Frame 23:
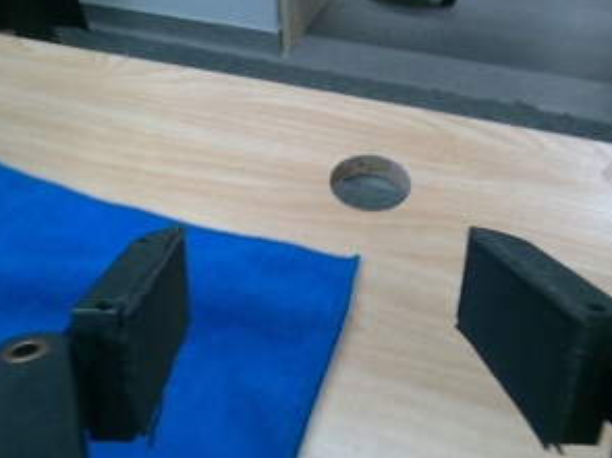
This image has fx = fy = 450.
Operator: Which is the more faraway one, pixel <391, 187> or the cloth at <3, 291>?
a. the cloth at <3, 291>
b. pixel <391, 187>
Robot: b. pixel <391, 187>
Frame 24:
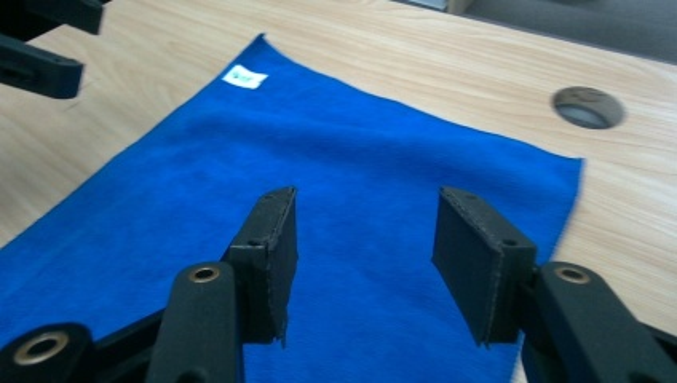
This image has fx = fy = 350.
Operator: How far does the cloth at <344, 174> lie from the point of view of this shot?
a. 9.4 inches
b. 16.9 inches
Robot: a. 9.4 inches
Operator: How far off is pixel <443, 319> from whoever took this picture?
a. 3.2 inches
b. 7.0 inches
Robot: b. 7.0 inches
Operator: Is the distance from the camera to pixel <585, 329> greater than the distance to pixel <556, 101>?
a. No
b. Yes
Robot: a. No
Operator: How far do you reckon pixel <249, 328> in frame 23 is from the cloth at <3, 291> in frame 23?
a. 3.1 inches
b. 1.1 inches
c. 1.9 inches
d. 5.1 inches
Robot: d. 5.1 inches
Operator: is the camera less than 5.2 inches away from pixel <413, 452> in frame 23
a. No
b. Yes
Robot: a. No
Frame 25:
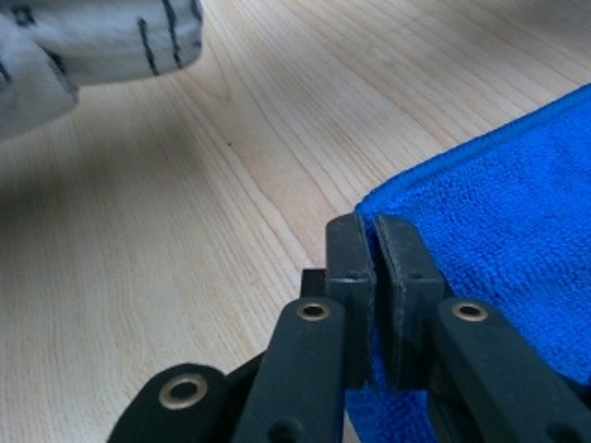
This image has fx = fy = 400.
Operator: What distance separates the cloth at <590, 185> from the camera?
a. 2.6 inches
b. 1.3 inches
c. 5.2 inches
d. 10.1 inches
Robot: c. 5.2 inches
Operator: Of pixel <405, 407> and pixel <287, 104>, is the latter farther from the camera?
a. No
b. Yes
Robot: b. Yes
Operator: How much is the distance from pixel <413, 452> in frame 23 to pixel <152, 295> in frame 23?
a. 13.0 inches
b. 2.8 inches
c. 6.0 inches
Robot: c. 6.0 inches
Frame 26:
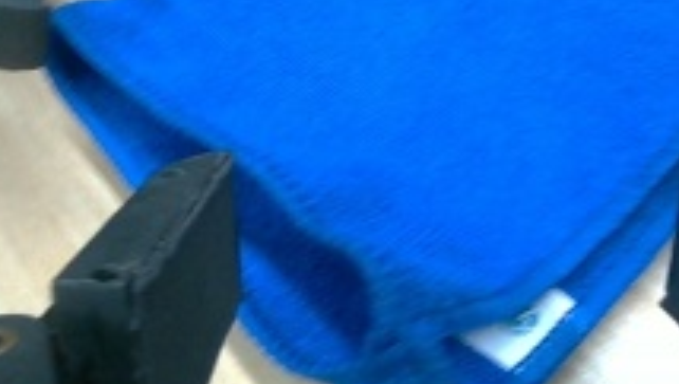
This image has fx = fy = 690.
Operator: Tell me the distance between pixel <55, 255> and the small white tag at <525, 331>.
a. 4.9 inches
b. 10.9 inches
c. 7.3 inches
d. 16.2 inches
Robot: a. 4.9 inches
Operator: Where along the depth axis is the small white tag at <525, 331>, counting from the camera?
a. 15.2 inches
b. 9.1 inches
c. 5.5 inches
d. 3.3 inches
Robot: c. 5.5 inches
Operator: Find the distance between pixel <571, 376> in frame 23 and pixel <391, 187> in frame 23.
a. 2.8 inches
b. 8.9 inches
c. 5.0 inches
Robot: b. 8.9 inches
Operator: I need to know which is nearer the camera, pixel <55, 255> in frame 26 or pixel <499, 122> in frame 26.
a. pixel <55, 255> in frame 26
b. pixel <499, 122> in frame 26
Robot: b. pixel <499, 122> in frame 26
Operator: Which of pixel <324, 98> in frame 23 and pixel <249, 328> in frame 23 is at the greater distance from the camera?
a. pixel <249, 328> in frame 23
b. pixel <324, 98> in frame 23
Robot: b. pixel <324, 98> in frame 23
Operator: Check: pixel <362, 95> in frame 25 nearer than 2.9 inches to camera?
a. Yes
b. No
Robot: b. No
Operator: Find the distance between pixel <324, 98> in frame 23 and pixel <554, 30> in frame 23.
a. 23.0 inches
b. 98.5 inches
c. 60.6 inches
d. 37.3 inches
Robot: c. 60.6 inches
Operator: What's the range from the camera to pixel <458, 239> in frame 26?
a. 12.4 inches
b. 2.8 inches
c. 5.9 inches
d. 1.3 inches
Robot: c. 5.9 inches
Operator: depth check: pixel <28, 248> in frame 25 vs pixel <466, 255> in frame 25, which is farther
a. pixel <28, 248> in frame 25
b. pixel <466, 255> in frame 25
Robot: a. pixel <28, 248> in frame 25
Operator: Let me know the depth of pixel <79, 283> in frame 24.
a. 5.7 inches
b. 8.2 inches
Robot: b. 8.2 inches
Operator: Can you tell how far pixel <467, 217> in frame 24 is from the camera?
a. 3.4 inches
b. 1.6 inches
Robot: a. 3.4 inches
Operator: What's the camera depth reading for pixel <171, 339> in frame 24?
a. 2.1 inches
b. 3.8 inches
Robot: a. 2.1 inches
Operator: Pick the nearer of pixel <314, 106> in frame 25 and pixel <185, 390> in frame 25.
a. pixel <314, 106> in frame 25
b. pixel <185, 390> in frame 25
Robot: b. pixel <185, 390> in frame 25
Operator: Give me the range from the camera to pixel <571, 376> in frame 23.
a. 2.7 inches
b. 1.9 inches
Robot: a. 2.7 inches
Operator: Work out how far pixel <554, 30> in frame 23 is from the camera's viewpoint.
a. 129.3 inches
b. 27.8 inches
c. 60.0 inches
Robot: c. 60.0 inches
